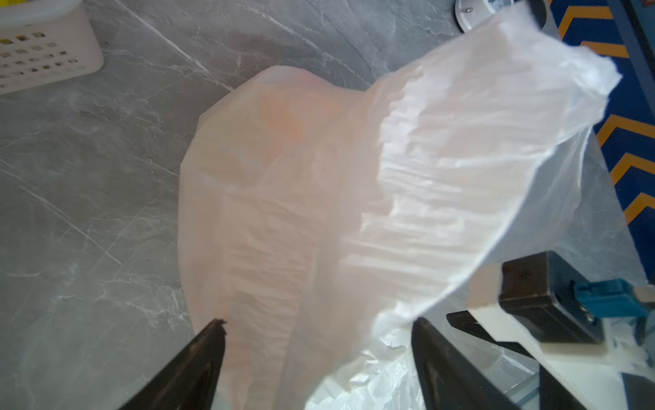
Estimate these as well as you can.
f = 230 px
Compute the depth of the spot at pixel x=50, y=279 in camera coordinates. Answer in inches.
8.7
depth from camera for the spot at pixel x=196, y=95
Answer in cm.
28.0
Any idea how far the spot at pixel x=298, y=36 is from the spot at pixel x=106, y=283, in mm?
363
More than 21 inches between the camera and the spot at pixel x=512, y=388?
no
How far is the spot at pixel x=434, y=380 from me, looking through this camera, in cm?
8.1
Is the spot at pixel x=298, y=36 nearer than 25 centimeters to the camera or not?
no
